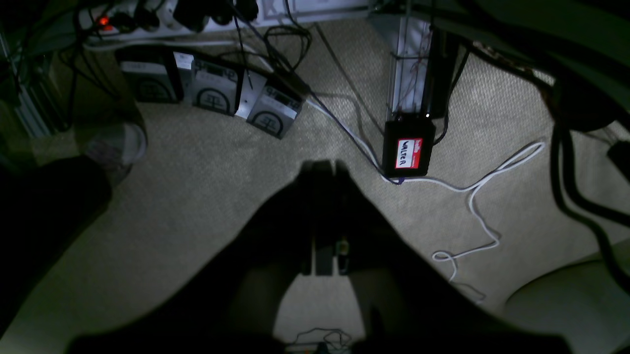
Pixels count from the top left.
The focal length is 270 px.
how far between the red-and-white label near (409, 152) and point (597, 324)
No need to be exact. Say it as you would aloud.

Eighty-five centimetres.

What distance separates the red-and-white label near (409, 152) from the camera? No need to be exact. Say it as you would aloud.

Fifty-five centimetres.

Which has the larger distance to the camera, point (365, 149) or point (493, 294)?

Point (493, 294).

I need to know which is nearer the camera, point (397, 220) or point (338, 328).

Point (397, 220).

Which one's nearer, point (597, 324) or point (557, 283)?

Point (597, 324).

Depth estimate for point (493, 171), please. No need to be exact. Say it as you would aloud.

Sixty-eight centimetres.

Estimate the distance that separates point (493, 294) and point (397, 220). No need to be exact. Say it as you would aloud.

Fifty-six centimetres.

